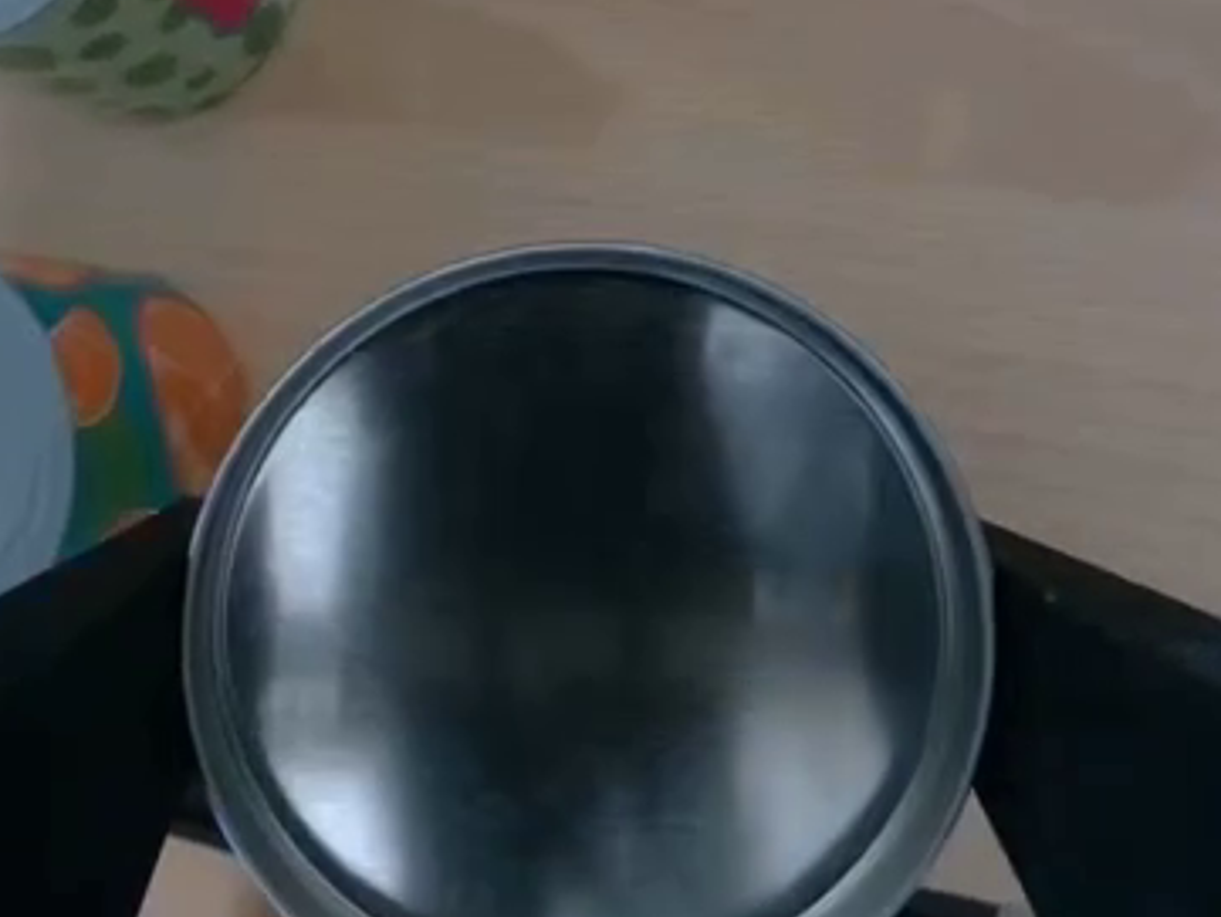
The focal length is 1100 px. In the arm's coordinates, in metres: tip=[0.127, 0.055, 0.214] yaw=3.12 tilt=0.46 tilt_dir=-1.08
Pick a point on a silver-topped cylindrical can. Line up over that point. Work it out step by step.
Silver-topped cylindrical can: pixel (583, 570)
Spot straight below the gripper: (592, 565)
Error right in the image ≈ 0.002 m
Error up in the image ≈ 0.002 m
Image right, in the arm's axes = (cos(yaw), sin(yaw)) = (cos(3.12), sin(3.12)) = (-1.000, 0.022)
Image up, in the arm's axes = (-sin(yaw), cos(yaw)) = (-0.022, -1.000)
Move = error right × image right + error up × image up = 0.002 × (-1.000, 0.022) + 0.002 × (-0.022, -1.000) = (-0.002, -0.002) m
New position = tip + move = (0.127, 0.055) + (-0.002, -0.002) = (0.125, 0.053) m
Distance to move = √((-0.002)² + (-0.002)²) = 0.003 m
Lined up before the move (within 0.02 m)? 0.003 < 0.02, so yes
